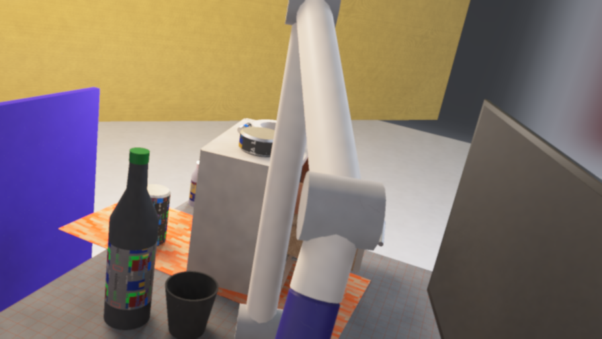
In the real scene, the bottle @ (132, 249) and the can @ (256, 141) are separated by 288 mm, point to point.
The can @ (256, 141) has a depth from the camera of 930 mm.
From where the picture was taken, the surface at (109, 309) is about 833 mm away.
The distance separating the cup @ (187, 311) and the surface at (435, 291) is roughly 409 mm.
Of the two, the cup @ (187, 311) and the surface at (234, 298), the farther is the surface at (234, 298).
